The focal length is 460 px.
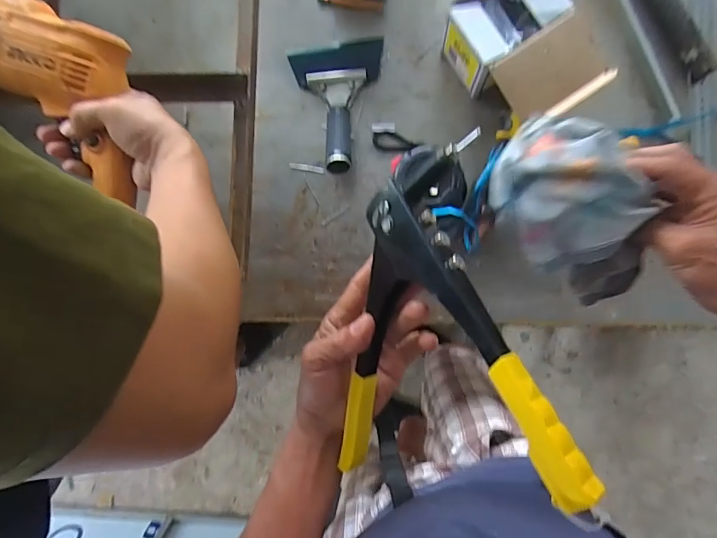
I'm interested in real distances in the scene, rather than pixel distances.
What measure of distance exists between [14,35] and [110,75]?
9.0 centimetres

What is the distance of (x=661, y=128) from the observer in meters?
0.55

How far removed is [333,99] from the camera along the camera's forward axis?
1.894 feet

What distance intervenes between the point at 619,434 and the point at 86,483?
4.863 ft

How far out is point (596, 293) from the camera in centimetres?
38.7

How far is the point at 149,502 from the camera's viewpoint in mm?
1306

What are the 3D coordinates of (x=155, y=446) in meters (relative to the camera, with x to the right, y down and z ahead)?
(-0.102, 0.089, 0.231)

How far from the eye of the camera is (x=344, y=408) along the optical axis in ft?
1.25

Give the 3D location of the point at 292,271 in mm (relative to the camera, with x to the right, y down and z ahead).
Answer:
(-82, 3, 575)

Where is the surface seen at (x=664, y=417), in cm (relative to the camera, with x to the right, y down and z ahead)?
(84.4, 41.0, 127.0)

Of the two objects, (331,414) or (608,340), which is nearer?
(331,414)

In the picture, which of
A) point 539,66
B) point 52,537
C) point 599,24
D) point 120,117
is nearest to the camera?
point 120,117

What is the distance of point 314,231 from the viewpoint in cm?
57.2

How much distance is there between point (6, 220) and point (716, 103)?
691 millimetres

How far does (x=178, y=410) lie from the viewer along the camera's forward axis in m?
0.24

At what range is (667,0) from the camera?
21.34 inches

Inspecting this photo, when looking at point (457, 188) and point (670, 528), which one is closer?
point (457, 188)

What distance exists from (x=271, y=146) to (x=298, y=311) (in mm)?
214

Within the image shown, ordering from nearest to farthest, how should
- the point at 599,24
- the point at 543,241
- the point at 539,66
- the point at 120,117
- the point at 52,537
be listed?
1. the point at 543,241
2. the point at 120,117
3. the point at 539,66
4. the point at 599,24
5. the point at 52,537

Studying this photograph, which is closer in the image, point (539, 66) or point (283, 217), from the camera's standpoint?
point (539, 66)

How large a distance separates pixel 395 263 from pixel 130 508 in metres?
1.44

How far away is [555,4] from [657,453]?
49.88 inches

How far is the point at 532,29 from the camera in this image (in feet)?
1.65
